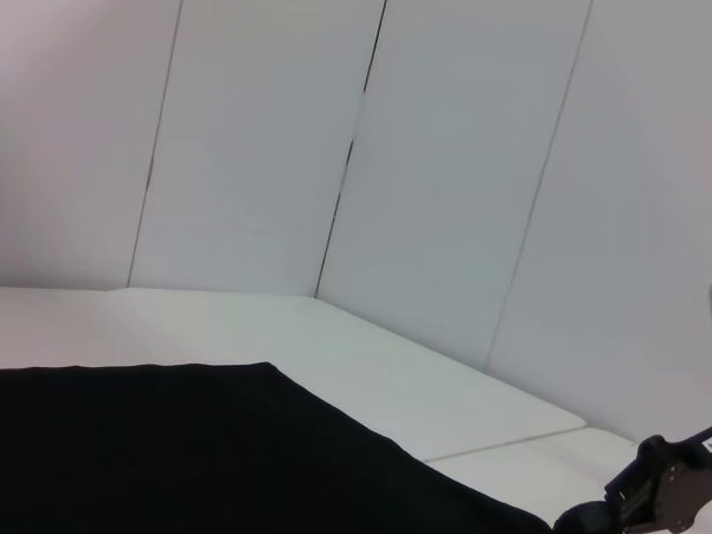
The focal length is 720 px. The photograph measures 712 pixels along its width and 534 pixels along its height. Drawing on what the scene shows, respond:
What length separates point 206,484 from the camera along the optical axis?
53.3cm

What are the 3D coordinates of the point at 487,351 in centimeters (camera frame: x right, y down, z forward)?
(20.0, 12.8, 110.2)

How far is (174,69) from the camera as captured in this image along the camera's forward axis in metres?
1.016

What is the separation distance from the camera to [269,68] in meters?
1.124

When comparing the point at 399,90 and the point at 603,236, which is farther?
the point at 399,90

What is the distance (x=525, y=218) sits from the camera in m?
1.066

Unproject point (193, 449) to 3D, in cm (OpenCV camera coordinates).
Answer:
(-13.2, 14.8, 58.3)

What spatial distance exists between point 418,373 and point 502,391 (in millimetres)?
127

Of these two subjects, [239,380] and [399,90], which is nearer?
[239,380]

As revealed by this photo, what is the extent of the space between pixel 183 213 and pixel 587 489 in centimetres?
67.9

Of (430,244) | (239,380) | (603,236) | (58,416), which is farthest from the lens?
(430,244)

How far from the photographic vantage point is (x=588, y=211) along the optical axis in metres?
1.003

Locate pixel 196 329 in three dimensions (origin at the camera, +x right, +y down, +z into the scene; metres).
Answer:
(-0.208, 0.082, 0.935)

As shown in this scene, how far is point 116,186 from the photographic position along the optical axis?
1001 millimetres

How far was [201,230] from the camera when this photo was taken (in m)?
1.121

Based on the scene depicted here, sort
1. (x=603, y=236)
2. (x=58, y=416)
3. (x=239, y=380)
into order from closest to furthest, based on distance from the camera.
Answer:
(x=58, y=416) → (x=239, y=380) → (x=603, y=236)

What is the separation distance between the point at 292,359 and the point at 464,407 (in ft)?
0.739

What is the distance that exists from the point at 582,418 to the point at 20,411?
71.7 cm

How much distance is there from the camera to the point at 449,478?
2.133 feet

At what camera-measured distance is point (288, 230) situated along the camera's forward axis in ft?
4.081

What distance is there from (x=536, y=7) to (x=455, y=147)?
0.751ft

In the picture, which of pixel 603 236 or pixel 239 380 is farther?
pixel 603 236

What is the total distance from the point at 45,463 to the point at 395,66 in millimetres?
912
